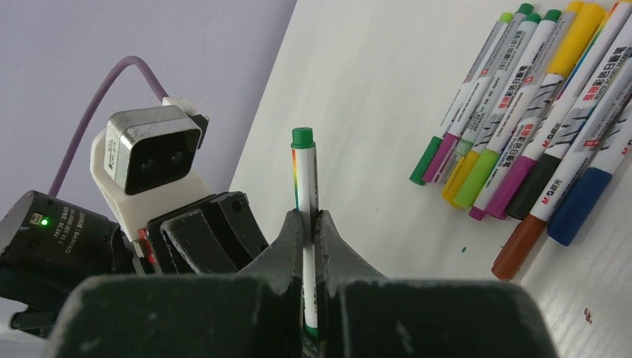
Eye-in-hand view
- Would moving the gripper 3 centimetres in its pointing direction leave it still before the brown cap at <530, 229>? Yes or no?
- No.
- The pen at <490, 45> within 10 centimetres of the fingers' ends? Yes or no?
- No.
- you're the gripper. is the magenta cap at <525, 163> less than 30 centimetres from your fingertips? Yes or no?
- Yes.
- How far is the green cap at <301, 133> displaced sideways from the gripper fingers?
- Left 0.4 centimetres.
